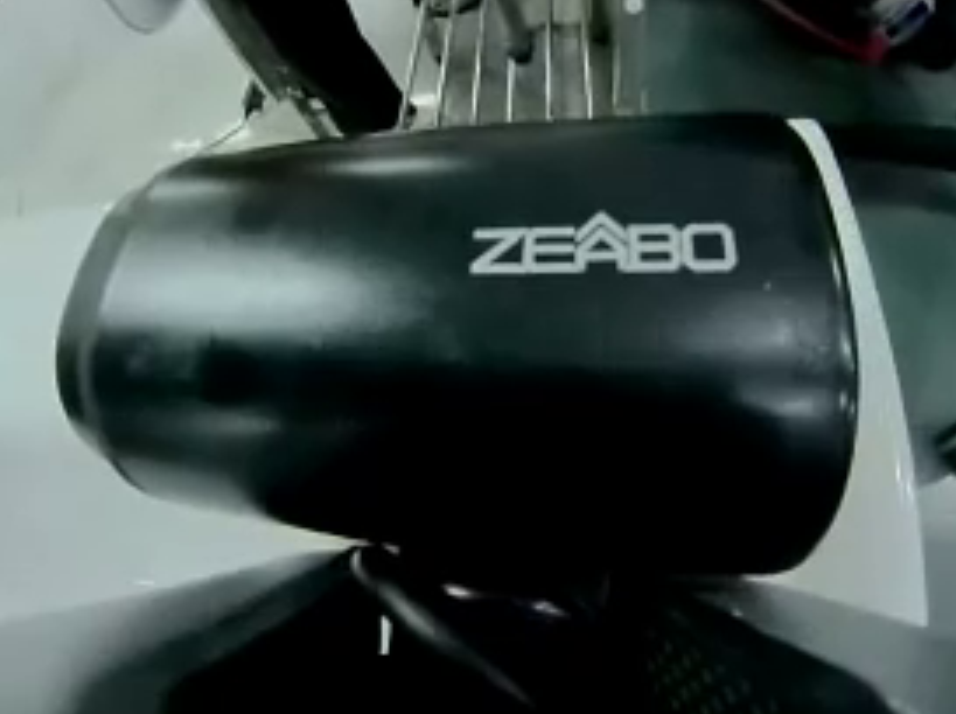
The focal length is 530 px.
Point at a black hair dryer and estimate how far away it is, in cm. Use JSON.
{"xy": [470, 344], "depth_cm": 7.1}
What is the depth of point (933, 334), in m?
0.52
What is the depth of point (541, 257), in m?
0.07
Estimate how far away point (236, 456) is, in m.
0.08
